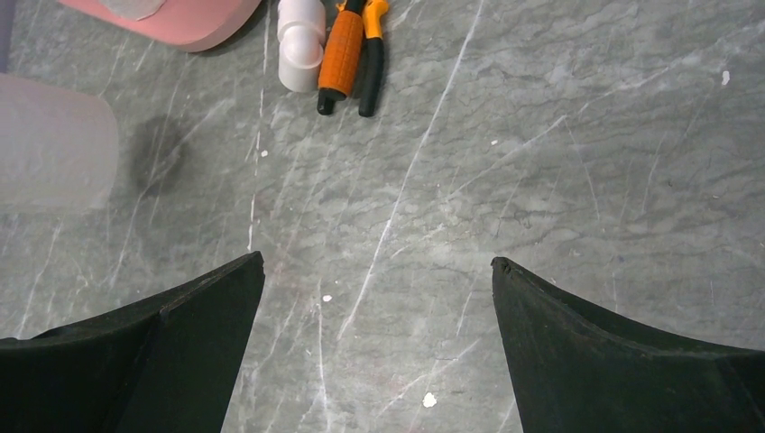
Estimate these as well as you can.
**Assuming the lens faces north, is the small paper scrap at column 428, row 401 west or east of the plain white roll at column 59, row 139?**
east

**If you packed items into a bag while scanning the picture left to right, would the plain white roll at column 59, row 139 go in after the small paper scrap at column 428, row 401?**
no

